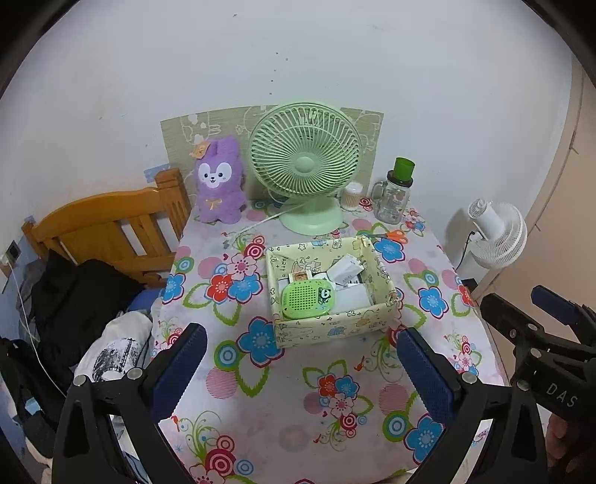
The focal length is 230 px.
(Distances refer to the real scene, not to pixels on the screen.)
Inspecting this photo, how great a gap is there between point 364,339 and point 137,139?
0.758 meters

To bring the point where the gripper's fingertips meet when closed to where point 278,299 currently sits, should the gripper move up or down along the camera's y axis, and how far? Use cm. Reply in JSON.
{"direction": "down", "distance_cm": 2.8}

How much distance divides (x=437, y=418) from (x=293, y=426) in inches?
12.24

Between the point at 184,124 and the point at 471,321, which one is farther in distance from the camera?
the point at 184,124

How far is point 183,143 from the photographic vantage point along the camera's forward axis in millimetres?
505

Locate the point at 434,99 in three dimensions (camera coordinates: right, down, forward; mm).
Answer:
(394, -474, 463)

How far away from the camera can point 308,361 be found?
0.367 meters

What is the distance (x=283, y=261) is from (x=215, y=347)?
0.678ft

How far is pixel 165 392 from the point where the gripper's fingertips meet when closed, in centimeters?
8.4

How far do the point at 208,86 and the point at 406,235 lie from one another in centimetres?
65.8

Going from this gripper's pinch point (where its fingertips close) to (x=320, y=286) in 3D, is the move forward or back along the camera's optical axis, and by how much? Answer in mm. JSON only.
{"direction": "forward", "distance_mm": 269}

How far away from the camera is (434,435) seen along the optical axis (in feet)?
0.850

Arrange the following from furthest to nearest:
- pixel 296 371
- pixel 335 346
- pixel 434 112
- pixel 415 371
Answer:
pixel 434 112 > pixel 335 346 > pixel 296 371 > pixel 415 371

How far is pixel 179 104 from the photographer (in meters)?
0.420

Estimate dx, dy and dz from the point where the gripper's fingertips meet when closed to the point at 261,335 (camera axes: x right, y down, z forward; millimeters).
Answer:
(-70, 103, 266)

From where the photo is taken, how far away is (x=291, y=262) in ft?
1.412

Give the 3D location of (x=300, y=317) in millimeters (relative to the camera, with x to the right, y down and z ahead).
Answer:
(1, 96, 372)

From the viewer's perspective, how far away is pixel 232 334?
0.395 metres

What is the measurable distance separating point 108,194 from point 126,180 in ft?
0.264

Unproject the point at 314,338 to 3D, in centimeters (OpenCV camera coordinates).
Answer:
(2.4, 12.7, 35.7)

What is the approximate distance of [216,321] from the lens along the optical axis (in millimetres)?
410

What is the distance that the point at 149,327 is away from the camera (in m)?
0.566

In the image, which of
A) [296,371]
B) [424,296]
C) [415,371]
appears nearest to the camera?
[415,371]

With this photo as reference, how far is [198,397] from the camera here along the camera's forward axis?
308mm

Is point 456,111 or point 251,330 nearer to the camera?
point 251,330

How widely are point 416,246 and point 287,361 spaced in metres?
0.445
